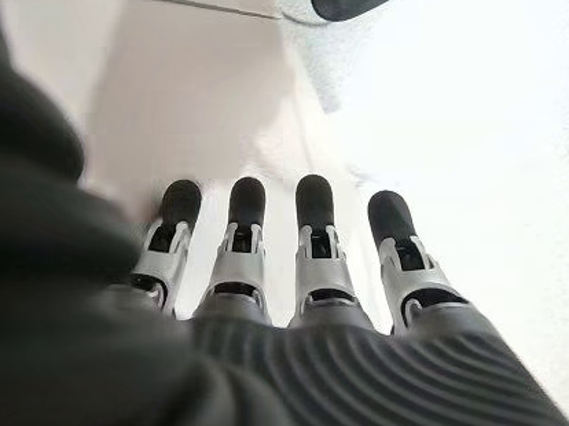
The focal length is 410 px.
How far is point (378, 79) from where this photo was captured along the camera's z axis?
1.726 feet

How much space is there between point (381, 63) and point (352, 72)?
0.036 metres

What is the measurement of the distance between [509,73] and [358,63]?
17.2 cm

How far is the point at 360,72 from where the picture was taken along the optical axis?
52.7 centimetres

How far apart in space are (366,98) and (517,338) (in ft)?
1.333

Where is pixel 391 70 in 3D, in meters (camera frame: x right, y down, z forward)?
(0.131, -0.178, 0.520)

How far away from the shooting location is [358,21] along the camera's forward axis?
1.663 ft

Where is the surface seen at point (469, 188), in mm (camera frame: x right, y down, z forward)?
(240, -32, 560)

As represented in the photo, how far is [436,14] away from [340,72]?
0.405 ft

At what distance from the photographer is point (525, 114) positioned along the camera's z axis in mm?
513

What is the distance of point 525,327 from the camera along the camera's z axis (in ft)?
2.012

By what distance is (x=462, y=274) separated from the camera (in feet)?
1.979

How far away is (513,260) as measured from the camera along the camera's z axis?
0.583 metres

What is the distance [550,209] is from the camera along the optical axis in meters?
0.551

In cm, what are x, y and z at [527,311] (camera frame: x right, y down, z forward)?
(33.4, 13.6, 60.4)

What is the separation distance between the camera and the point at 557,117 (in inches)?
20.06
